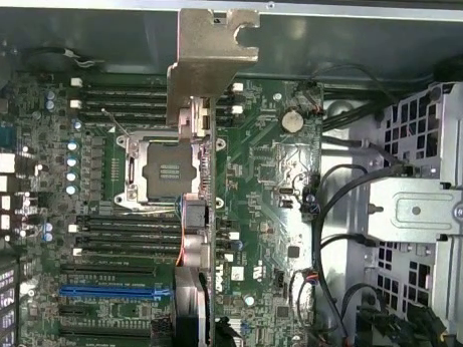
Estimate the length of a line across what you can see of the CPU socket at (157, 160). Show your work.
True size: about 7.1 cm
Edges: (157, 131), (157, 207)
Size in the image = 207 - 131 = 76 px
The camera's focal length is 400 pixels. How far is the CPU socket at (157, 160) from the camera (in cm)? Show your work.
Distance = focal length * true size / size in the image = 400 * 7.1 / 76 = 37.4 cm
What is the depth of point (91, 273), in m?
0.378
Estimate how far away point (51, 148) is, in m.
0.376
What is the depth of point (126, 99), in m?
0.371
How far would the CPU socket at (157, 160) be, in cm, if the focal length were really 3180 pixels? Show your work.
Distance = focal length * true size / size in the image = 3180 * 7.1 / 76 = 297.1 cm
